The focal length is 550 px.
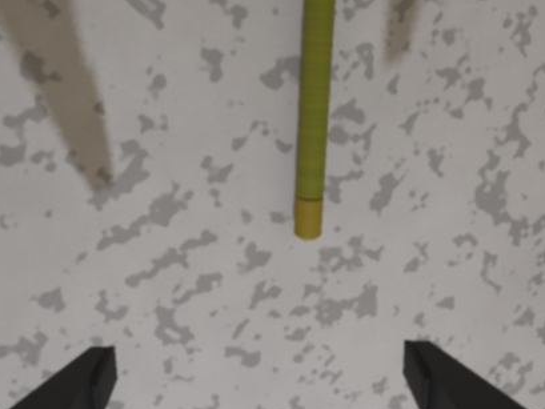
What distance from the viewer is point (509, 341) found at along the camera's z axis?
20.3 cm

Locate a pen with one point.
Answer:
[317,37]

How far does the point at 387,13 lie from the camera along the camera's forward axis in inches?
5.86

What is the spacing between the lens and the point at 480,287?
7.50 inches

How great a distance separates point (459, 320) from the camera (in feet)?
0.632

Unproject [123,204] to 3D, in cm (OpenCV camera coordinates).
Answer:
(-4.0, 0.0, 14.6)

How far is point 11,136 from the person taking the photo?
132mm

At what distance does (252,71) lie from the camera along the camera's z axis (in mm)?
144

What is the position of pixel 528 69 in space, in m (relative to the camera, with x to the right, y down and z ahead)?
(0.077, -0.041, 0.168)

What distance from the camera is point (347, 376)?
0.187 metres

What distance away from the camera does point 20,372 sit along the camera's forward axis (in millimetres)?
153
